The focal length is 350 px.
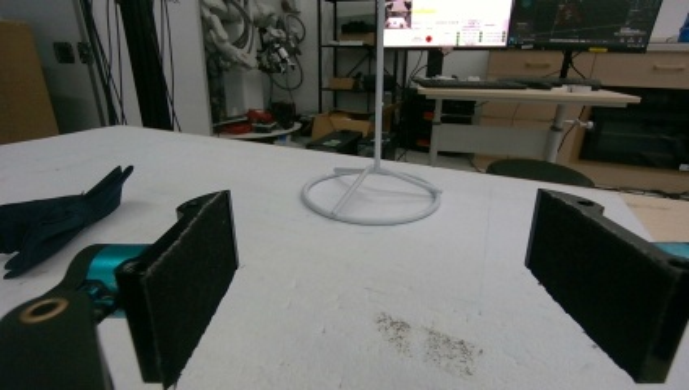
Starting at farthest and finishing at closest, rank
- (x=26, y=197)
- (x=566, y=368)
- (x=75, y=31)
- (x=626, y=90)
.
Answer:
(x=626, y=90) > (x=75, y=31) > (x=26, y=197) > (x=566, y=368)

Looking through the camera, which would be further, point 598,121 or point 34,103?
point 598,121

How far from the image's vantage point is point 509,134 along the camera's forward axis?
172.7 cm

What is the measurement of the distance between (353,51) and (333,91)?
1.340 feet

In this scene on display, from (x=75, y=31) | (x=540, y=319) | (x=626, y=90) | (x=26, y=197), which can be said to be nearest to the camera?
(x=540, y=319)

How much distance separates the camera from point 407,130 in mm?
2822

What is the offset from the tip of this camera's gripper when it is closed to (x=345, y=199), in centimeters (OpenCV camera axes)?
(-0.8, -0.2, 21.4)

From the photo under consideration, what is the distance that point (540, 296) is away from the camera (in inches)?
8.28

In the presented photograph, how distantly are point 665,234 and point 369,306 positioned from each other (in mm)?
307

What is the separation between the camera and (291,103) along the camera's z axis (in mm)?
2970

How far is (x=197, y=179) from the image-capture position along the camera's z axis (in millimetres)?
395

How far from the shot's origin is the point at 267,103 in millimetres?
3208

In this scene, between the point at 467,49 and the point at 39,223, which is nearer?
the point at 39,223

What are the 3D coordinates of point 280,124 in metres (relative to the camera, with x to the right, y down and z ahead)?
(-0.496, -0.547, 2.758)

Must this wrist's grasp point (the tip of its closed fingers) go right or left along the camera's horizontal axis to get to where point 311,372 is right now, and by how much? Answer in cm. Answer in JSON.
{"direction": "left", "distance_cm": 2.4}

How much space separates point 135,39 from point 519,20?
154.3 centimetres

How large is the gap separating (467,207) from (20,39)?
5.969ft

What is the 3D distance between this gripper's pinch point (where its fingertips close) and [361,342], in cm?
9.3

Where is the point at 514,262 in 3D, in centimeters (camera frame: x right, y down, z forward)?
(11.8, 4.7, 24.5)

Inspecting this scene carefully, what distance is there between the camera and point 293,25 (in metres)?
3.030

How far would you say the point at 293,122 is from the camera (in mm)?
2847

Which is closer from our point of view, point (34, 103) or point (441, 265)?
point (441, 265)

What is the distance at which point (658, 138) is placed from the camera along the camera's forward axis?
206.1 cm

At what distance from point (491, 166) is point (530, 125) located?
4.248ft

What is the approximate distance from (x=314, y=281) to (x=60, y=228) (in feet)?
0.597

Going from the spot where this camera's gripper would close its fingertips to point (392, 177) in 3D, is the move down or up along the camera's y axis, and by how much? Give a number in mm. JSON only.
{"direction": "up", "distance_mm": 26}

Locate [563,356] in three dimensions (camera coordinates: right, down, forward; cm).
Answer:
(10.5, 7.8, 16.9)
